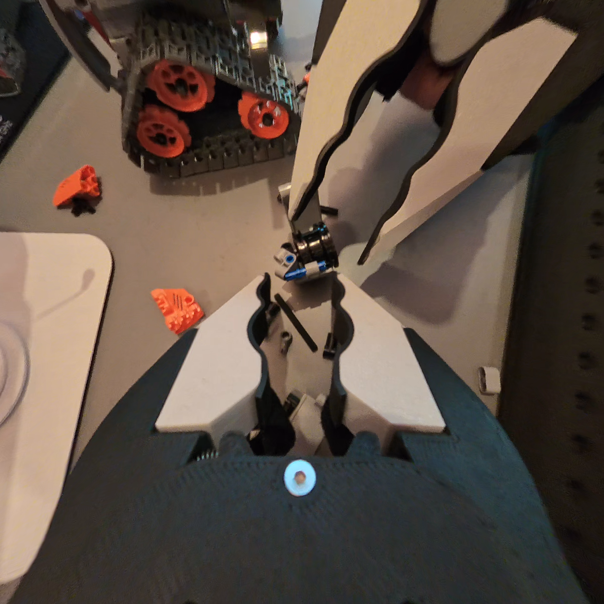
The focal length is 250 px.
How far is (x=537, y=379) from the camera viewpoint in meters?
0.14

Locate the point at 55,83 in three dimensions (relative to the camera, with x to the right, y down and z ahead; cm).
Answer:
(-23.3, -20.6, 23.9)

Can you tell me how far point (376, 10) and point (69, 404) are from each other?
0.27m

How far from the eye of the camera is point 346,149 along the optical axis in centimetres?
20.0

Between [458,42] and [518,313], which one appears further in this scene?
[518,313]

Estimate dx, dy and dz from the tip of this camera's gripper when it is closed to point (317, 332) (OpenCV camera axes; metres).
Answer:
(0.011, 0.037, 0.021)

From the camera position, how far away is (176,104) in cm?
16.5

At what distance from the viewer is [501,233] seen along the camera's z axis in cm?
17.6

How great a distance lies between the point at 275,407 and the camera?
0.16m

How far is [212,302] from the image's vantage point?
0.18 meters

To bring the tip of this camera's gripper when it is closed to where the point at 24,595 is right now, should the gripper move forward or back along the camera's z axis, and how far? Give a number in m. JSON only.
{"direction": "back", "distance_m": 0.112}

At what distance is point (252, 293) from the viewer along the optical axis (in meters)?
0.11

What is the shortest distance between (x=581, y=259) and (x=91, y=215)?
13.50 inches

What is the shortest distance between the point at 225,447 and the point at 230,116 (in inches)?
9.81

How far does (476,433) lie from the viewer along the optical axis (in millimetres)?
60

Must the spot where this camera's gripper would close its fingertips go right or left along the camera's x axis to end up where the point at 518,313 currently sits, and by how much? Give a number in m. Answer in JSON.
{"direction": "right", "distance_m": 0.135}

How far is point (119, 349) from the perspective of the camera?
0.18m

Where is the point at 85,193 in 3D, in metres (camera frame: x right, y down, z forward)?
(-0.173, -0.087, 0.203)

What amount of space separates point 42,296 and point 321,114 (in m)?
0.23

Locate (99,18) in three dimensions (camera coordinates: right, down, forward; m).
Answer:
(-0.111, -0.156, 0.139)

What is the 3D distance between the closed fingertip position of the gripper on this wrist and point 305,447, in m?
0.10

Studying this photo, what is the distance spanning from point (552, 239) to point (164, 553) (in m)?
0.22

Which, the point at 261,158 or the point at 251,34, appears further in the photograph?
the point at 261,158

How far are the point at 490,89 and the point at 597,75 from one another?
0.096 ft

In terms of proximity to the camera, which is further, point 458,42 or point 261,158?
point 261,158

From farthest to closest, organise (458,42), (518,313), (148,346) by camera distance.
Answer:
(148,346) > (518,313) > (458,42)

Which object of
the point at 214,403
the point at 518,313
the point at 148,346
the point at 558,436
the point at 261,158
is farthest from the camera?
the point at 261,158
